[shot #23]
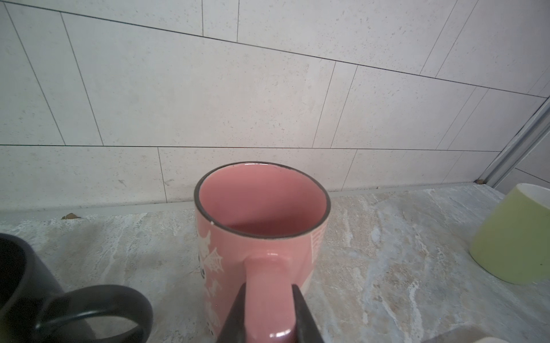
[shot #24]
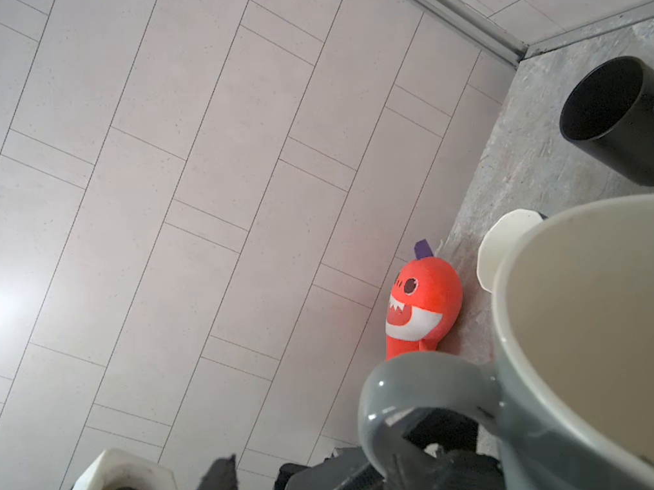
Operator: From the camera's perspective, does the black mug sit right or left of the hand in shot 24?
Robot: Right.
